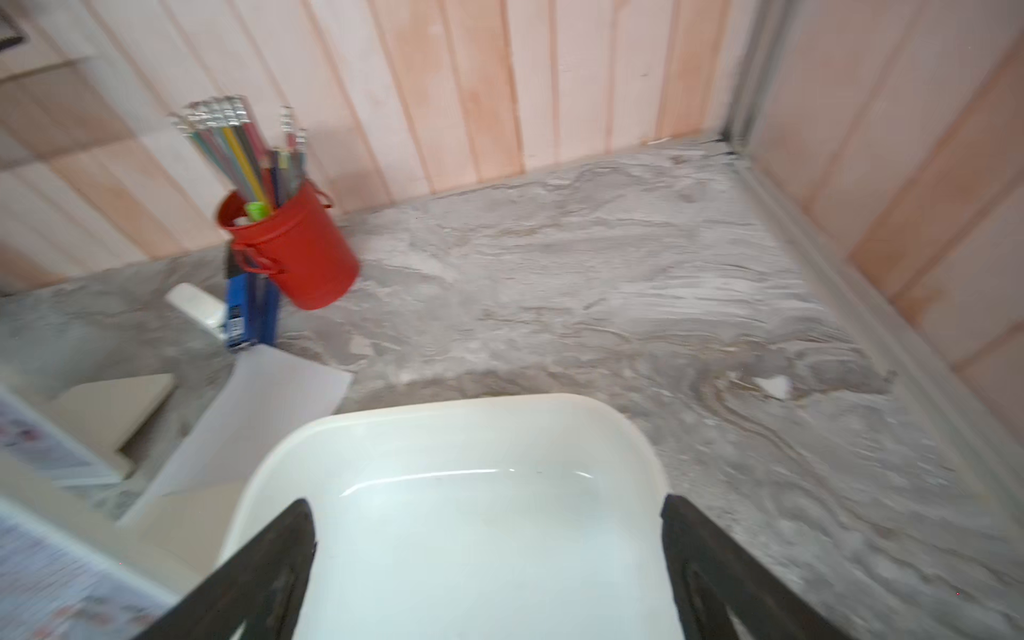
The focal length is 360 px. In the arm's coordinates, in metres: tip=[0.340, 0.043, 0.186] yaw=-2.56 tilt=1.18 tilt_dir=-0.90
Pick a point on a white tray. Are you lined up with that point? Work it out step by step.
White tray: pixel (471, 422)
Going straight down, the gripper lands at: (552, 590)
Offset right in the picture ~ -0.040 m
Offset up in the picture ~ 0.080 m
Picture right, in the arm's axes = (cos(yaw), sin(yaw)) = (cos(-2.56), sin(-2.56)) = (-0.836, -0.549)
Picture up, in the arm's axes = (-sin(yaw), cos(yaw)) = (0.549, -0.836)
Move = offset right * picture right + offset up * picture up = -0.040 * (-0.836, -0.549) + 0.080 * (0.549, -0.836) = (0.077, -0.045) m
Goal = tip + move = (0.340, 0.043) + (0.077, -0.045) = (0.417, -0.002) m
Length of the move = sqrt(0.077**2 + (-0.045)**2) = 0.089 m
Lined up (within 0.02 m)? 0.089 >= 0.02, so no
